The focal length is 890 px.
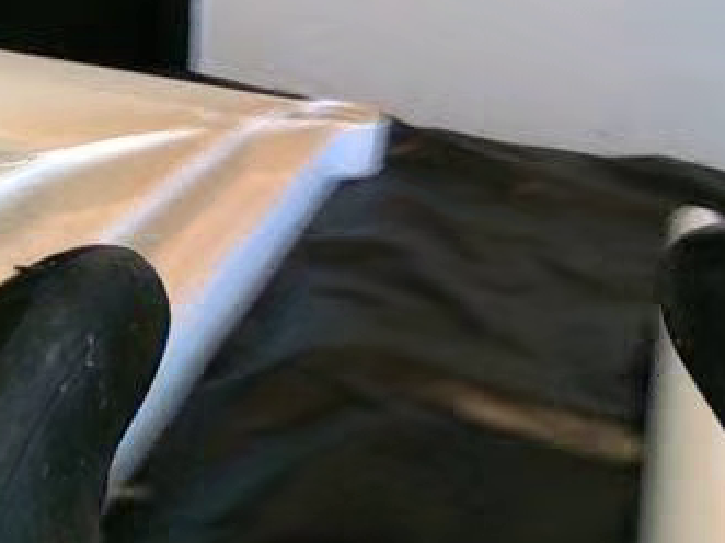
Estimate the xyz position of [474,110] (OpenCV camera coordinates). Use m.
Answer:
(0.092, -0.133, 0.716)

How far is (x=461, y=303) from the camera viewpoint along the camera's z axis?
41.5 centimetres

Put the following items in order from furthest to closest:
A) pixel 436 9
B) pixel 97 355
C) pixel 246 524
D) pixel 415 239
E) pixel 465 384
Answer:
pixel 436 9
pixel 415 239
pixel 465 384
pixel 246 524
pixel 97 355

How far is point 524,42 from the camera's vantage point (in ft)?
2.287

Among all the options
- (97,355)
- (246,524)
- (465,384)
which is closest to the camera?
(97,355)

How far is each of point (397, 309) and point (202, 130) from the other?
194 millimetres

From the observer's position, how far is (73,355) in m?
0.077

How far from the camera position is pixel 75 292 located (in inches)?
3.24

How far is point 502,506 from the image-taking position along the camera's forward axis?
278 mm

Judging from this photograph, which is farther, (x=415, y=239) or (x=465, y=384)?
(x=415, y=239)

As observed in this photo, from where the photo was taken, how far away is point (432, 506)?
0.898ft

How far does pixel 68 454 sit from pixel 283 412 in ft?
0.784

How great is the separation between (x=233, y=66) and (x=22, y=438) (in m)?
0.703

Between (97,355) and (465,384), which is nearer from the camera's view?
(97,355)

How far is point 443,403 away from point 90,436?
0.257 metres

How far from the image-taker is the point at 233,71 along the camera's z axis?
29.16 inches

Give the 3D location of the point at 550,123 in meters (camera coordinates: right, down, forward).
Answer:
(0.152, -0.121, 0.708)

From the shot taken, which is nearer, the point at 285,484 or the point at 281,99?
the point at 285,484

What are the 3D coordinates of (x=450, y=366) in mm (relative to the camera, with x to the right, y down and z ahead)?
(35, 37, 356)

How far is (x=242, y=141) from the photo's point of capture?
1.684 feet

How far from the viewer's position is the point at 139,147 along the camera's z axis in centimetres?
48.2

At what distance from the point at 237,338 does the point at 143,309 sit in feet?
0.867

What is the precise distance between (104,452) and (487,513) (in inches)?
8.12
